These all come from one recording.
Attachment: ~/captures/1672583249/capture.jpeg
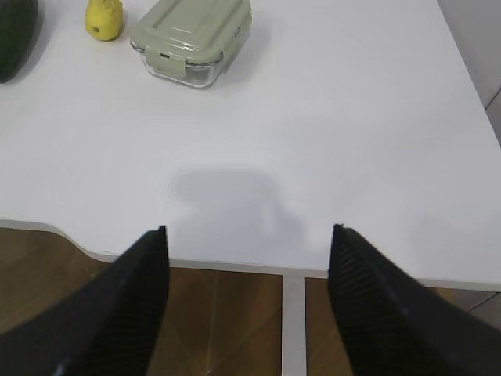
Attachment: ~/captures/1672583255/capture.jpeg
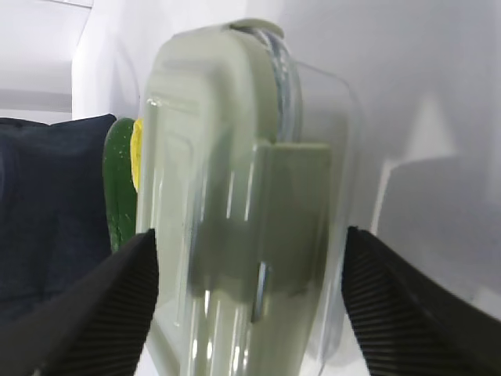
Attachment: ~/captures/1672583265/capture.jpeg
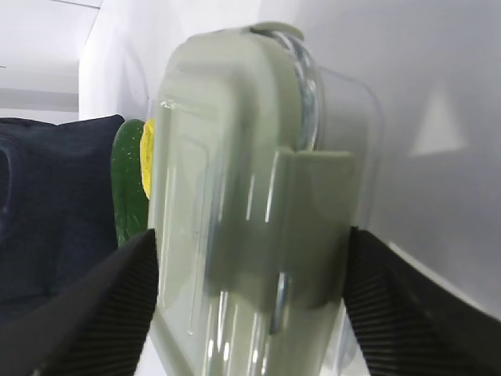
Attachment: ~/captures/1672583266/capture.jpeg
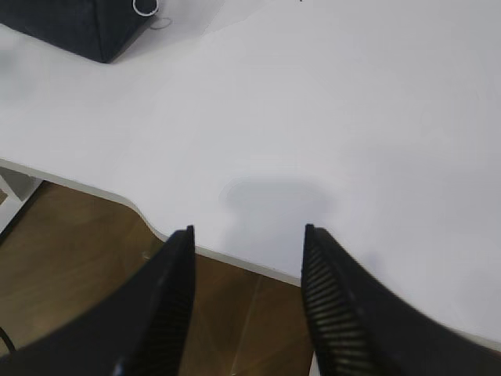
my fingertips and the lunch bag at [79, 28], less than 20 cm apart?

No.

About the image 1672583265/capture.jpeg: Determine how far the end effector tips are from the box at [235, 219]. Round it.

I estimate 2 cm.

